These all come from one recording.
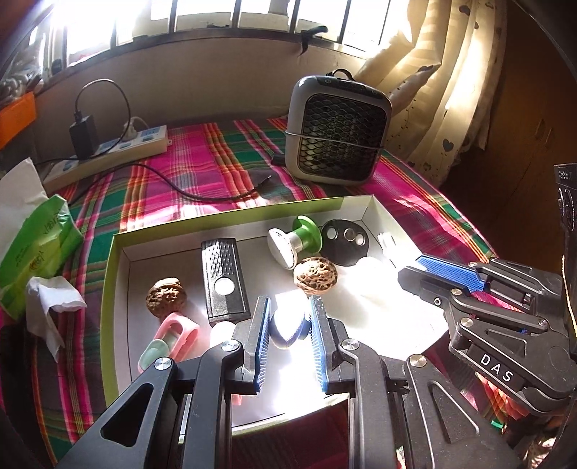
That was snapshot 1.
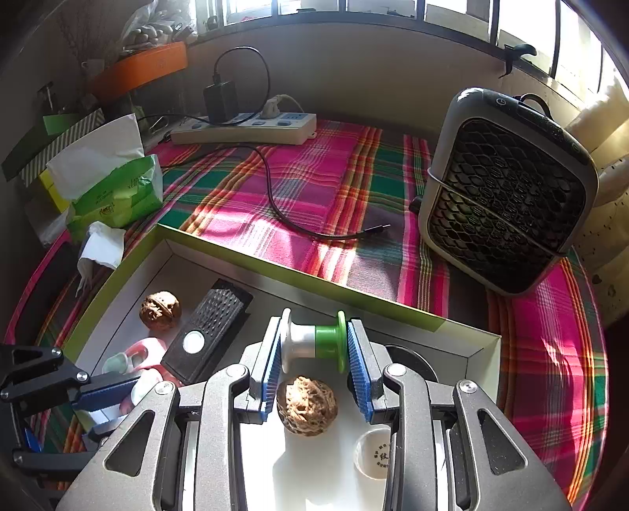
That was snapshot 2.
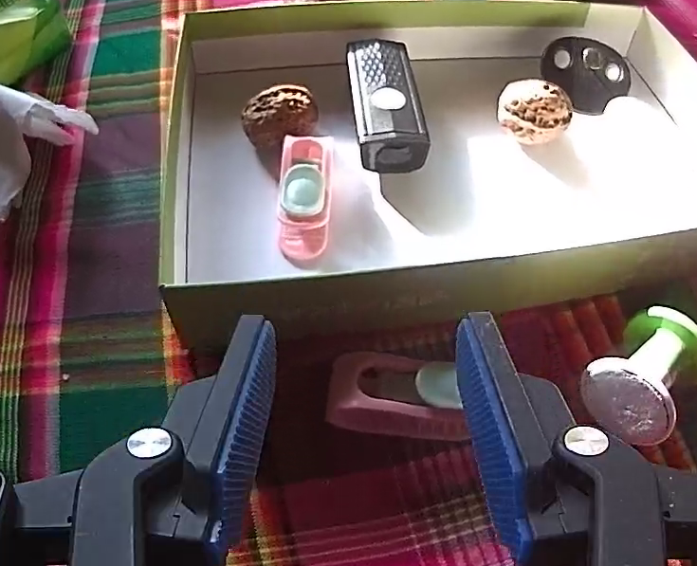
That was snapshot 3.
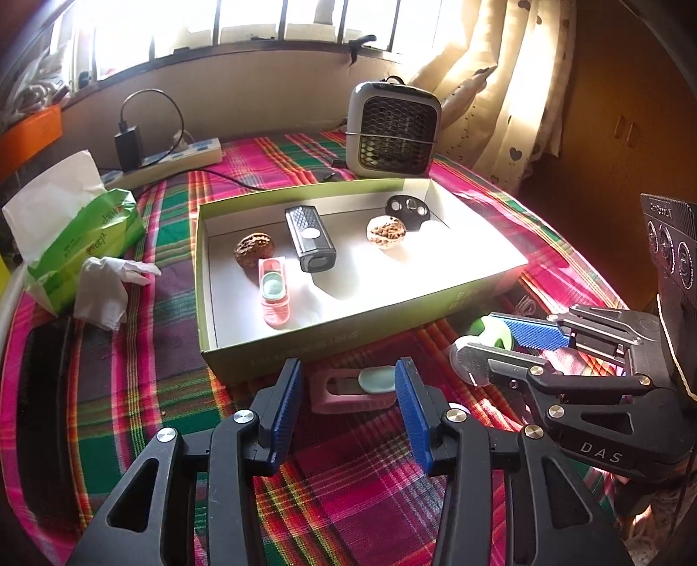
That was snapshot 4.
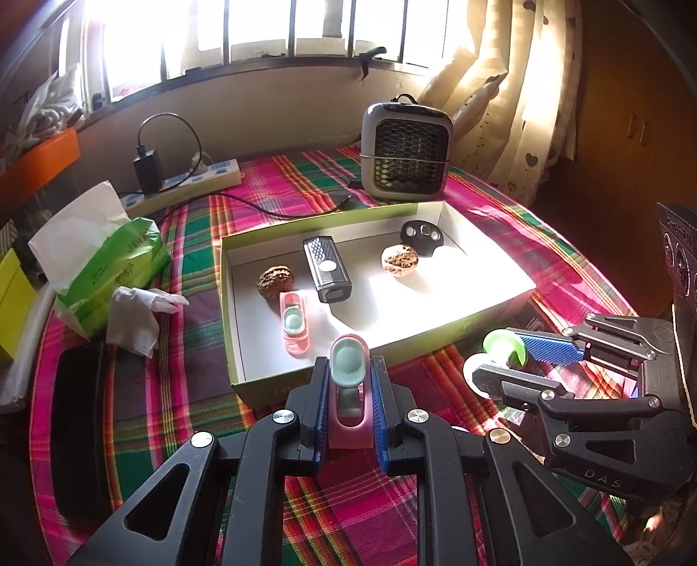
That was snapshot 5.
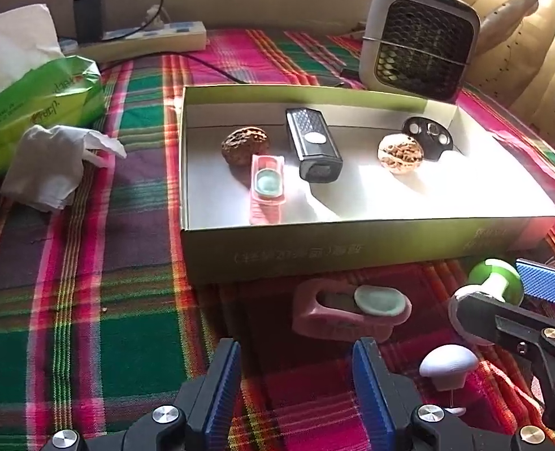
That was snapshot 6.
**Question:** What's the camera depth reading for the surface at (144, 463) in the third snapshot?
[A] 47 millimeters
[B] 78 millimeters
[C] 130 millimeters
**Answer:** [B] 78 millimeters

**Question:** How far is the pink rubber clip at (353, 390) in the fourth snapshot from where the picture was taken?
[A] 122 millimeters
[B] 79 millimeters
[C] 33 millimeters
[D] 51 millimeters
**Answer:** [A] 122 millimeters

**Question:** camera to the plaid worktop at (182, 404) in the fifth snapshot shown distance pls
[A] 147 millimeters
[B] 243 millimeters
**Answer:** [A] 147 millimeters

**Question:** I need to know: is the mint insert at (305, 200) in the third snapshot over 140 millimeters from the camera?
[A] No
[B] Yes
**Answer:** [B] Yes

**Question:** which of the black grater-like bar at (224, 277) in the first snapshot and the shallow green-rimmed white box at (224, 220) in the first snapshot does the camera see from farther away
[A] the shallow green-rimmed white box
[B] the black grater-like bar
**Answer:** [A] the shallow green-rimmed white box

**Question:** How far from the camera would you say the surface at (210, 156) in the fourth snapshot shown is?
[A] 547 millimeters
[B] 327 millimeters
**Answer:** [B] 327 millimeters

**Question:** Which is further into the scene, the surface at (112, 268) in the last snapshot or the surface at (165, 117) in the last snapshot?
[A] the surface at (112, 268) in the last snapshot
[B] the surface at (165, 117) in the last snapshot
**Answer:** [B] the surface at (165, 117) in the last snapshot

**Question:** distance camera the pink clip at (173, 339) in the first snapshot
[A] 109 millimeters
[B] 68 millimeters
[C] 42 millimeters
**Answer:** [A] 109 millimeters

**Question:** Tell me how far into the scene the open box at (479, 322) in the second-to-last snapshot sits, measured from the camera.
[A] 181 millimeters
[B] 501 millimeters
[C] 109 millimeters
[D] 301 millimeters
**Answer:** [A] 181 millimeters

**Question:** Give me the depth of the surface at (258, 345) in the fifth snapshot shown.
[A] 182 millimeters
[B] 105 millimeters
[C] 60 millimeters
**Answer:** [A] 182 millimeters

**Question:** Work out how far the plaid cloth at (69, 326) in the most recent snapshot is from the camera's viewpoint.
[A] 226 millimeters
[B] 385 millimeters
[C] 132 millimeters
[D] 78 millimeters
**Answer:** [C] 132 millimeters

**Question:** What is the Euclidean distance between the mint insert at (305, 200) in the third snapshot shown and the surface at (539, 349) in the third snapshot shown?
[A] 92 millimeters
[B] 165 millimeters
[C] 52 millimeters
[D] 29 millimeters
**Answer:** [A] 92 millimeters

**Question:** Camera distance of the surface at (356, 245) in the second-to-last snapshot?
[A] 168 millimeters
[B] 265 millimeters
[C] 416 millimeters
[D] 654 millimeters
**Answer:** [B] 265 millimeters

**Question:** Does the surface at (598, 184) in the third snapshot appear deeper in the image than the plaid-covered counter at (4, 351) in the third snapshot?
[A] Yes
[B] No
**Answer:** [A] Yes

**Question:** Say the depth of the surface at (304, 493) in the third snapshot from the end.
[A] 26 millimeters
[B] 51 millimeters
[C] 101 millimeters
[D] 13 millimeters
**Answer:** [C] 101 millimeters

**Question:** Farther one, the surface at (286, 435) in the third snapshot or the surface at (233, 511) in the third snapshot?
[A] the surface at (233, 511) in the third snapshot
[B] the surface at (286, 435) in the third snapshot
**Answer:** [B] the surface at (286, 435) in the third snapshot

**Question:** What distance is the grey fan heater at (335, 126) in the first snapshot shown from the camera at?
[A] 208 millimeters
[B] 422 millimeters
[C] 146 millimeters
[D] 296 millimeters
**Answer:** [A] 208 millimeters

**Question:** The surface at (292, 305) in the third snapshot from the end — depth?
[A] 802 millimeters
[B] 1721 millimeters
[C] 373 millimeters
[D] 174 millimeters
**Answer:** [D] 174 millimeters

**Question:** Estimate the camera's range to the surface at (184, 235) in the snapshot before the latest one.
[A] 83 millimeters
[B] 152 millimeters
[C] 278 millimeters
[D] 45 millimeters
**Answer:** [C] 278 millimeters

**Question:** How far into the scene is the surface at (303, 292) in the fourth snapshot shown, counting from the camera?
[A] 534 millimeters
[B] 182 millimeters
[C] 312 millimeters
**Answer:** [B] 182 millimeters

